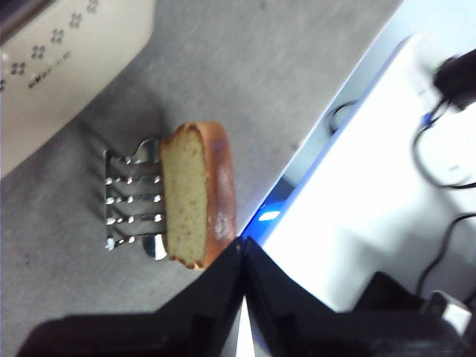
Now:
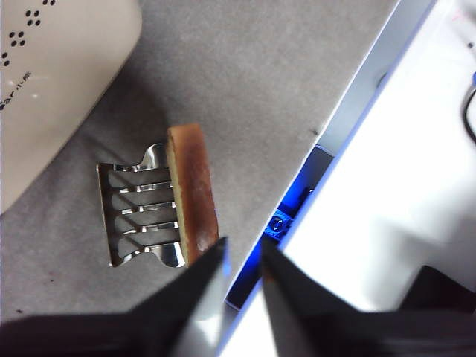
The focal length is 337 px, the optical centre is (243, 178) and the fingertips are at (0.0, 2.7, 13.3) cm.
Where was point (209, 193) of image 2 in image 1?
[232, 182]
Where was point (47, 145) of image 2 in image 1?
[54, 122]
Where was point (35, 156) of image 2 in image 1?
[40, 132]
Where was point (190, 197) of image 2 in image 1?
[215, 183]
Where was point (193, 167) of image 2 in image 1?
[219, 157]
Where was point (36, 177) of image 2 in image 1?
[28, 156]
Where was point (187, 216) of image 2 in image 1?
[210, 200]
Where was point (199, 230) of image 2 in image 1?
[218, 214]
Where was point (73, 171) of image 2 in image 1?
[63, 155]
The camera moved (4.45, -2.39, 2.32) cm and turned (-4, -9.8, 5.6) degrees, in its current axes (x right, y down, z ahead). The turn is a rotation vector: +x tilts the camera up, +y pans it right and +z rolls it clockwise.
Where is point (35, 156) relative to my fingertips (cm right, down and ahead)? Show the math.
Same point in image 1: (40, 132)
Lens distortion: small
With the camera's turn undone = (40, 132) rotated by (4, 9.8, -5.6) degrees = (106, 129)
Shift in x = 106 - 35 = 71 px
Pixels from centre = 106 - 243 = -137 px
Depth = (focal length * move right - pixels from centre * move ahead) / shift = (337 * 4.45 - (-137) * 2.32) / 71 = (1499.65 - (-317.84)) / 71 = 1817.49 / 71 = 25.6 cm
Right of the camera = (x - centre x) * depth / focal length = (35 - 243) * 25.6 / 337 = -15.8 cm
Down from the camera = (y - centre y) * depth / focal length = (156 - 178) * 25.6 / 337 = -1.7 cm
From the fingertips = (right, down, depth) - fingertips = (-15.8, -1.7, 25.6) - (0.0, 2.7, 13.3) = (-15.8, -4.4, 12.3) cm
Would the fingertips close on that exact spot? no
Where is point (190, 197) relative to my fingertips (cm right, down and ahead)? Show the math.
Same point in image 1: (215, 183)
Lens distortion: small
With the camera's turn undone = (215, 183) rotated by (4, 9.8, -5.6) degrees = (272, 159)
Shift in x = 272 - 190 = 82 px
Pixels from centre = 272 - 243 = 29 px
Depth = (focal length * move right - pixels from centre * move ahead) / shift = (337 * 4.45 - 29 * 2.32) / 82 = (1499.65 - 67.28) / 82 = 1432.37 / 82 = 17.5 cm
Right of the camera = (x - centre x) * depth / focal length = (190 - 243) * 17.5 / 337 = -2.8 cm
Down from the camera = (y - centre y) * depth / focal length = (197 - 178) * 17.5 / 337 = 1.0 cm
From the fingertips = (right, down, depth) - fingertips = (-2.8, 1.0, 17.5) - (0.0, 2.7, 13.3) = (-2.8, -1.7, 4.2) cm
Would the fingertips close on that exact spot? no
